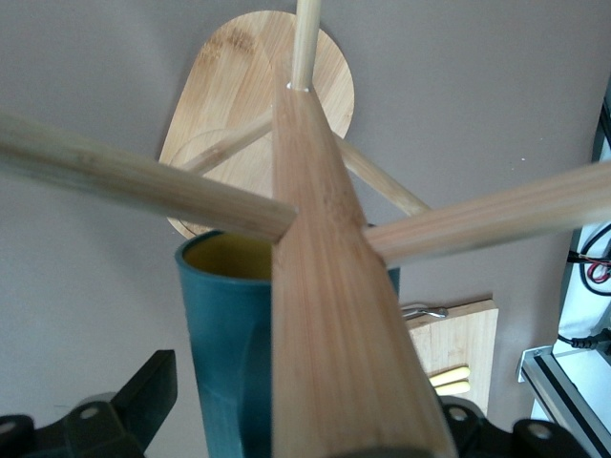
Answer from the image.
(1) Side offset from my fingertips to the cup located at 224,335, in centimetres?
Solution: left: 1.3 cm
